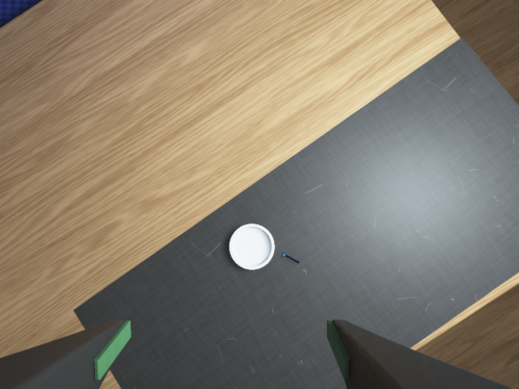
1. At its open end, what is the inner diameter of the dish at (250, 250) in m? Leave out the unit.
0.050
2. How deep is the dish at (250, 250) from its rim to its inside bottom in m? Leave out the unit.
0.009
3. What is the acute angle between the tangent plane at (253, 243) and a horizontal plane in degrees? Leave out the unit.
0
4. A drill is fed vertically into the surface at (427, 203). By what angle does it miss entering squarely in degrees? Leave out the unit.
0
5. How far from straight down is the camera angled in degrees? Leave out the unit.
6
